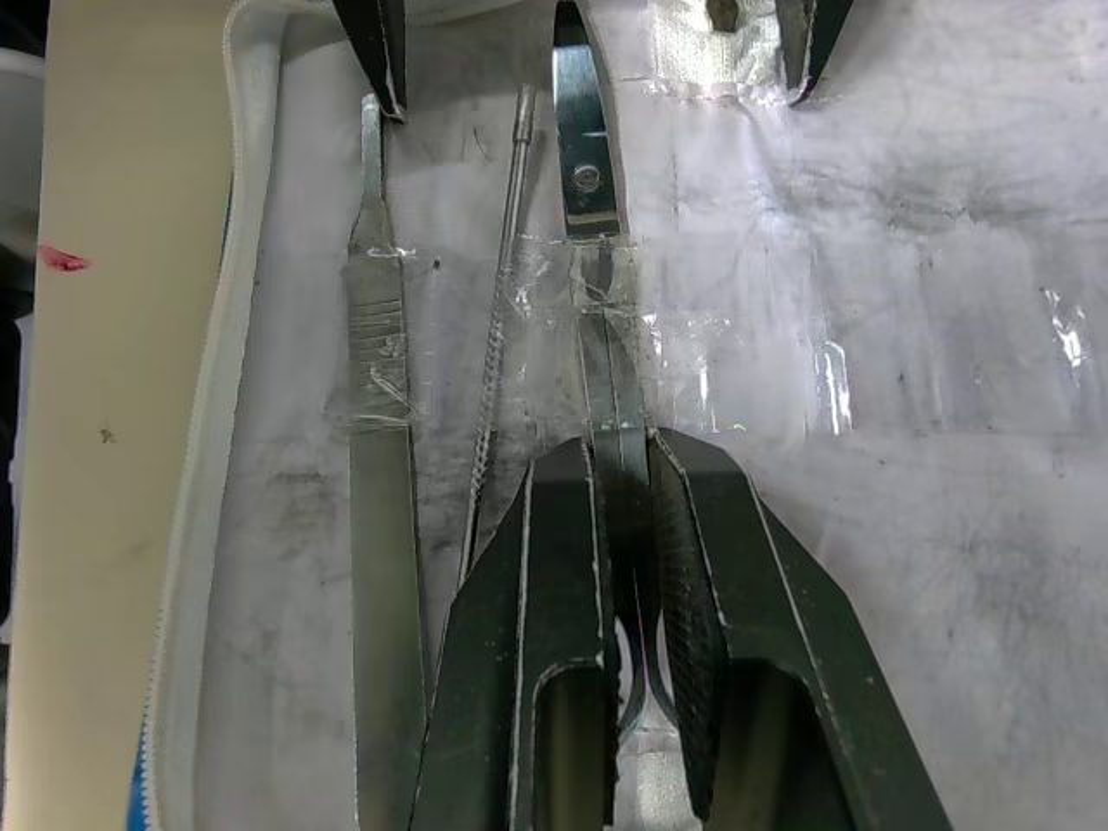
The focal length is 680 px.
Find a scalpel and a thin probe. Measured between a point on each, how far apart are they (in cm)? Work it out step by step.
Scalpel: at (380, 433), depth ≈ 11.4 cm
Thin probe: at (497, 329), depth ≈ 11.6 cm
Difference across the image ≈ 2.6 cm
Depth difference = 11.6 − 11.4 = 0.2 cm
Straight-line distance = √(difference across the image² + depth difference²) = √(2.6² + 0.2²) = 2.6 cm
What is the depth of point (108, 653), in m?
0.115
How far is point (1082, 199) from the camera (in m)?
0.117
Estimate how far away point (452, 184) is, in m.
0.123
